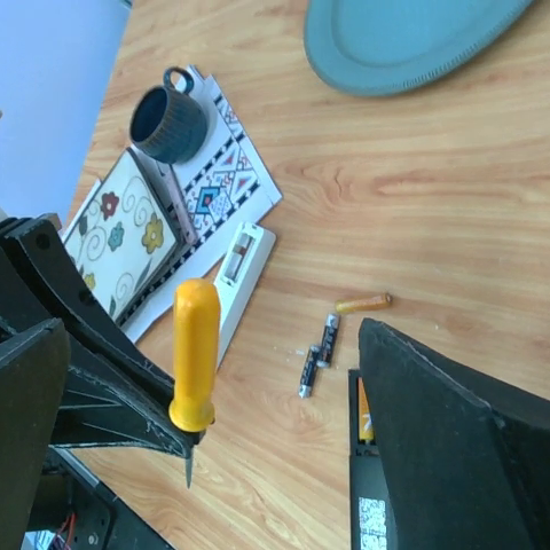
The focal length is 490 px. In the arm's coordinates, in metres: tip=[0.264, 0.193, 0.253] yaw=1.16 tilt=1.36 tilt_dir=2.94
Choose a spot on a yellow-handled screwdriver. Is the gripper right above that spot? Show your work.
Yellow-handled screwdriver: pixel (195, 297)
Spot straight below the gripper: (479, 407)
Gap right in the picture ≈ -0.009 m
Gap up in the picture ≈ 0.016 m
Picture right, in the arm's axes = (cos(yaw), sin(yaw)) = (cos(1.16), sin(1.16)) = (0.399, 0.917)
Picture up, in the arm's axes = (-sin(yaw), cos(yaw)) = (-0.917, 0.399)
Move = gap right * picture right + gap up * picture up = -0.009 * (0.399, 0.917) + 0.016 * (-0.917, 0.399) = (-0.018, -0.002) m
Target = tip + move = (0.264, 0.193) + (-0.018, -0.002) = (0.246, 0.191) m
Length of the move = sqrt((-0.018)^2 + (-0.002)^2) = 0.018 m
Lined up (within 0.02 m)? 0.018 < 0.02, so yes
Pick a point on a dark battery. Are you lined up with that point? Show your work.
Dark battery: pixel (330, 331)
Spot straight below the gripper: (479, 407)
Gap right in the picture ≈ -0.096 m
Gap up in the picture ≈ 0.067 m
Picture right, in the arm's axes = (cos(yaw), sin(yaw)) = (cos(1.16), sin(1.16)) = (0.399, 0.917)
Picture up, in the arm's axes = (-sin(yaw), cos(yaw)) = (-0.917, 0.399)
Move = gap right * picture right + gap up * picture up = -0.096 * (0.399, 0.917) + 0.067 * (-0.917, 0.399) = (-0.100, -0.061) m
Target = tip + move = (0.264, 0.193) + (-0.100, -0.061) = (0.164, 0.132) m
Length of the move = sqrt((-0.100)^2 + (-0.061)^2) = 0.117 m
Lined up (within 0.02 m)? 0.117 >= 0.02, so no
